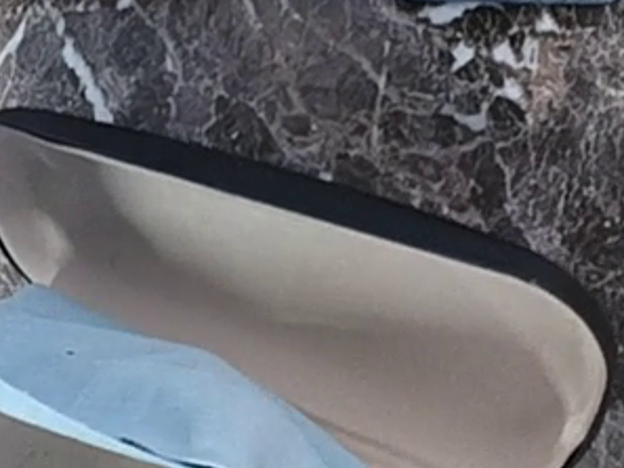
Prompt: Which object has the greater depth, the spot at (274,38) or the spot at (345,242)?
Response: spot at (274,38)

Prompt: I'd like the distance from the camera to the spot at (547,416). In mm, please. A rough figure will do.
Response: 127

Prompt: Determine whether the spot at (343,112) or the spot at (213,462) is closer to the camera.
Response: spot at (213,462)

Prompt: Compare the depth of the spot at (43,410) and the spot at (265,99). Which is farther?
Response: spot at (265,99)

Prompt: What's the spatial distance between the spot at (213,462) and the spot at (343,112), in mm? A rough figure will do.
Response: 110

